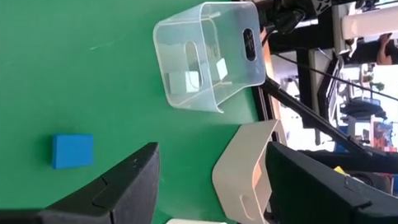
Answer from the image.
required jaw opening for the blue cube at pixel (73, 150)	4 centimeters
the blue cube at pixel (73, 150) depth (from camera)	24 centimeters
